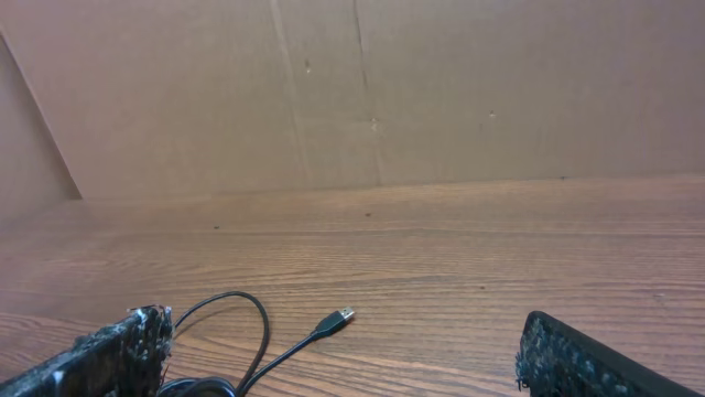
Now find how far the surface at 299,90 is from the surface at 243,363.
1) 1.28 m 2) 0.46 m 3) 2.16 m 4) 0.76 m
2
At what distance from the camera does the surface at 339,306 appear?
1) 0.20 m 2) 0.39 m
2
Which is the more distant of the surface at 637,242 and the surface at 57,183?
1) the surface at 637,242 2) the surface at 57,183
2
